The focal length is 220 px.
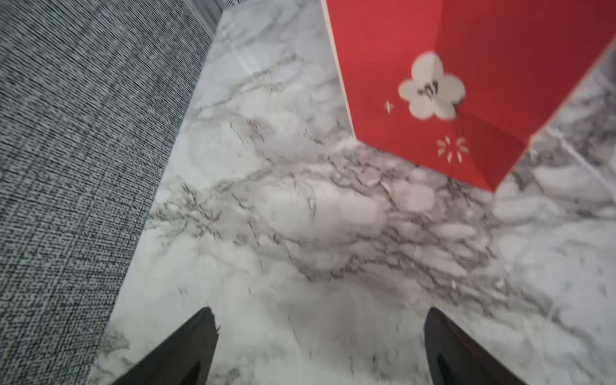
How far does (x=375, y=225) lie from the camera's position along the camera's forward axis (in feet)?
0.50

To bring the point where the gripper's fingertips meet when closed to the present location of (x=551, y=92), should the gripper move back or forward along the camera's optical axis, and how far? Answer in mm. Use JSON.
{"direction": "back", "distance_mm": 18}

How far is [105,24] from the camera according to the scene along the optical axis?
259 mm

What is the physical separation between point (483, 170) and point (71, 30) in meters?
0.41

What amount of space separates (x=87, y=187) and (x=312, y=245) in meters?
0.27

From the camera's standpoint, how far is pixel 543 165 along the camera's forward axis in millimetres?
134

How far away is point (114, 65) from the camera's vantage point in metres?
0.27

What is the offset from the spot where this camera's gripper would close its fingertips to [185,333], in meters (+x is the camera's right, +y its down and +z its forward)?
(-0.046, -0.005, -0.019)

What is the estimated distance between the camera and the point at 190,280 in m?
0.19

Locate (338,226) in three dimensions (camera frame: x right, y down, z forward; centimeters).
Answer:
(1.8, 2.1, 16.1)

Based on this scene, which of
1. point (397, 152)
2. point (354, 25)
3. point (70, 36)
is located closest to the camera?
point (354, 25)

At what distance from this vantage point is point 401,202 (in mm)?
153

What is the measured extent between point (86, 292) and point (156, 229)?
11.1 cm

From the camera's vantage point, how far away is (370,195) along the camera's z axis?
0.16m

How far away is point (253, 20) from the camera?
0.31m

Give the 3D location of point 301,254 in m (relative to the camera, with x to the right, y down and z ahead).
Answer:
(-0.010, 0.041, 0.162)

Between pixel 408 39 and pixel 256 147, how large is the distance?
0.16 m

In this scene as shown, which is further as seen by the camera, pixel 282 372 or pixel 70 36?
pixel 70 36

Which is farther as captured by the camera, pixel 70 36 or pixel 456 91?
pixel 70 36

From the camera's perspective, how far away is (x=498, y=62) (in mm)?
81

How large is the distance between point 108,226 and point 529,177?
0.40 meters

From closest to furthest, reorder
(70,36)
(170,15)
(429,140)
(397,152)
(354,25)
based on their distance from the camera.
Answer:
(354,25) → (429,140) → (397,152) → (70,36) → (170,15)

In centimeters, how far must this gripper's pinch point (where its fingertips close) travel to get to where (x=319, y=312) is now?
5.3

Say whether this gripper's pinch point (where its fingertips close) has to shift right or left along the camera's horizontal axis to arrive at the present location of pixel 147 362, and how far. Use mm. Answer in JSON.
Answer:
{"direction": "left", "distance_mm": 50}

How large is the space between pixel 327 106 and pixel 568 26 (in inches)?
6.28

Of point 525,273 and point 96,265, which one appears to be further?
point 96,265

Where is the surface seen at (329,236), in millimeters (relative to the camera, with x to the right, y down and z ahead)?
(11, 28, 160)
